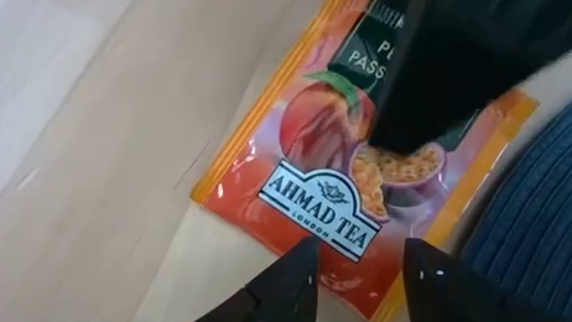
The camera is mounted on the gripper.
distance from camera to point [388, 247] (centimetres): 10
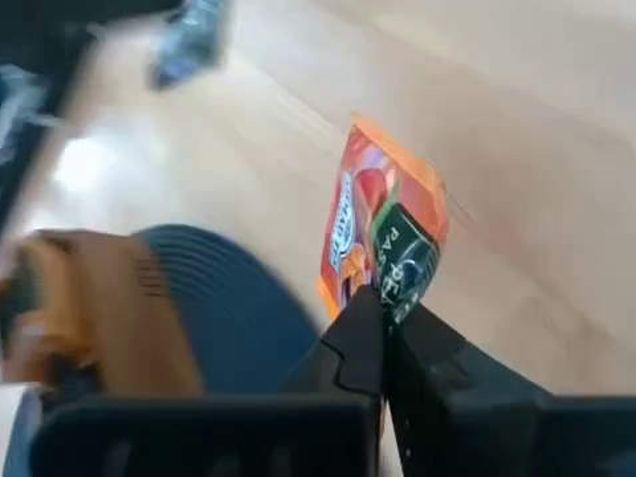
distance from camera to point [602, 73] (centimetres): 13
